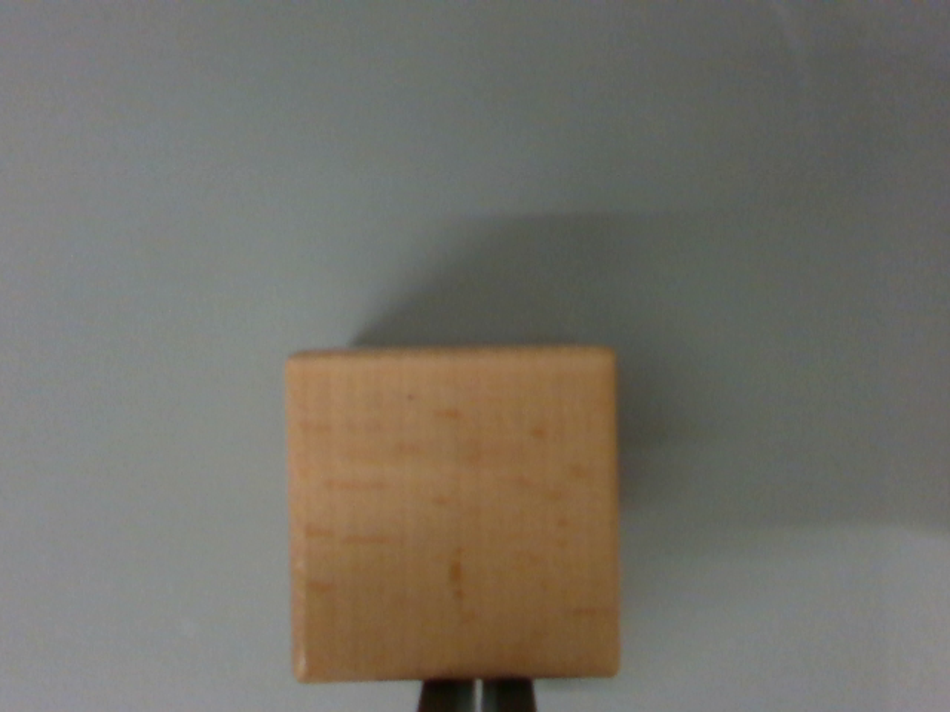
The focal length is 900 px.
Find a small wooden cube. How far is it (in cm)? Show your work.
Position in the image: (453, 470)
Opposite edges: (450, 349), (456, 677)
Apparent span = sqrt((456 - 450)^2 + (677 - 349)^2) = 328 px
True span: about 4.3 cm
Depth = focal length * true span / apparent span = 900 * 4.3 / 328 = 11.8 cm
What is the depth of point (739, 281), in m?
0.158
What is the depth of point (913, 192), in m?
0.157
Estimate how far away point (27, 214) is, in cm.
15.9
